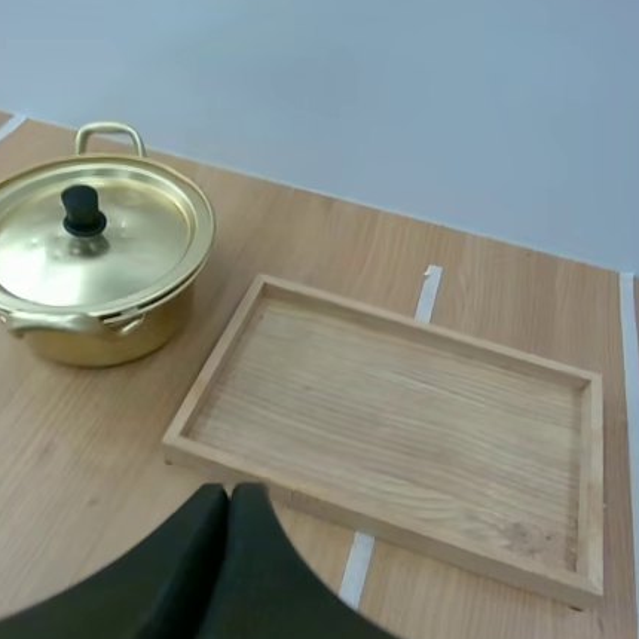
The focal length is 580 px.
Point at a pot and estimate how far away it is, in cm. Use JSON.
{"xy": [83, 260], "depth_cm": 36.5}
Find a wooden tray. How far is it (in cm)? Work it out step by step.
Pixel: (399, 421)
Endpoints: (209, 357), (603, 496)
Apparent span = √((603 − 209)² + (496 − 357)²) = 418 px
Real span ≈ 26.0 cm
Depth = focal length × real span / apparent span = 580 × 26.0 / 418 = 36.1 cm
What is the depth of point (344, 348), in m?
0.420
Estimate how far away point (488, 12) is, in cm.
39.2
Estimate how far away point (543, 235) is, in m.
0.508
